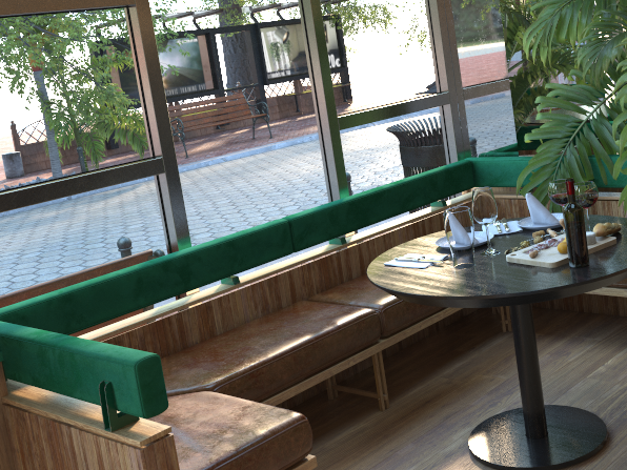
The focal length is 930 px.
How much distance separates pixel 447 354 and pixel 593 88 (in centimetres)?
157

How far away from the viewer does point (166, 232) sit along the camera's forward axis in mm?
4079

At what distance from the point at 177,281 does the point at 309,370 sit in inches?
25.6

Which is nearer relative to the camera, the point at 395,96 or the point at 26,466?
the point at 26,466

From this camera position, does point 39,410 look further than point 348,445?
No

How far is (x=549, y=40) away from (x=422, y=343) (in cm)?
171

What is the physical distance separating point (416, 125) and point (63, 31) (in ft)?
6.90

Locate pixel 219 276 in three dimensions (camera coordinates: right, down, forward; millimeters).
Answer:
(-388, 167, 4021)

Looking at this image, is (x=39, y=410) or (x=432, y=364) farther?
(x=432, y=364)

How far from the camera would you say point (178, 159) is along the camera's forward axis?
410 centimetres

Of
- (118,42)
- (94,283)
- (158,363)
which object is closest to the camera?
(158,363)

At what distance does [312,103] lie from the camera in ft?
15.1

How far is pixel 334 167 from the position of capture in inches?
183

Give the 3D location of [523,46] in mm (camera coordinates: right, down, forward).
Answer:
(1114, -1003, 4843)

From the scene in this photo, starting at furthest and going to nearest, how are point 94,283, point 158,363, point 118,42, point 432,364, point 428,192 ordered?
point 428,192 > point 432,364 > point 118,42 > point 94,283 > point 158,363

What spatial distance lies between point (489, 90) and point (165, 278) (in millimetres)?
2226

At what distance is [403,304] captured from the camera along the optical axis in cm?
409

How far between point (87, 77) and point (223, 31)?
709 mm

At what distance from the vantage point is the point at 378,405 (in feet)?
13.7

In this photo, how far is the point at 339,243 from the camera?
4541 millimetres

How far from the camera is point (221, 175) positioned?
4257mm

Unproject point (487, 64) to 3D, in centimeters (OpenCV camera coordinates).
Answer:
(96, -94, 507)

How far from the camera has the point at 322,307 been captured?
13.6ft
